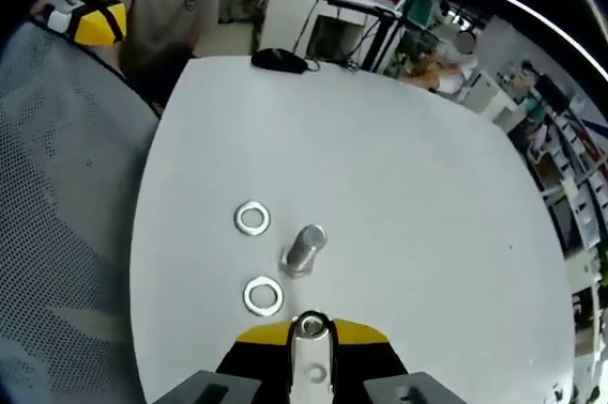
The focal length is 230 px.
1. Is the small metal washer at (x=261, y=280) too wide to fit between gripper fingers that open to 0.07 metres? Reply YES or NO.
NO.
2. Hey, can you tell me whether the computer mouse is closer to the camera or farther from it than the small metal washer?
Farther.
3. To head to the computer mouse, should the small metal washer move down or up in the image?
Up.
